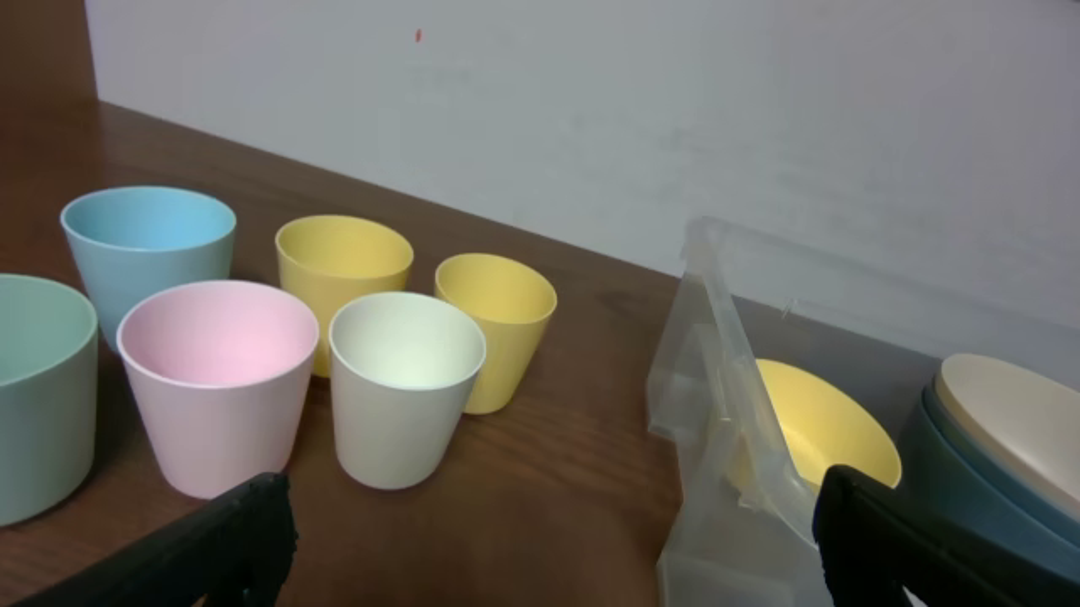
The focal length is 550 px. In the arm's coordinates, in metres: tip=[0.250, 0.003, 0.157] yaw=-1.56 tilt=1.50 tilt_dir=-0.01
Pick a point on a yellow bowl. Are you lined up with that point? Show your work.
Yellow bowl: at (834, 435)
Spot straight below the gripper: below the image
Error right in the image ≈ 0.241 m
Error up in the image ≈ 0.205 m
Image right, in the arm's axes = (cos(yaw), sin(yaw)) = (cos(-1.56), sin(-1.56)) = (0.011, -1.000)
Image up, in the arm's axes = (-sin(yaw), cos(yaw)) = (1.000, 0.011)
Move = error right × image right + error up × image up = 0.241 × (0.011, -1.000) + 0.205 × (1.000, 0.011) = (0.208, -0.239) m
New position = tip + move = (0.250, 0.003) + (0.208, -0.239) = (0.458, -0.236) m
Length of the move = √(0.208² + (-0.239)²) = 0.317 m
Lined up (within 0.02 m)? 0.317 ≥ 0.02, so no
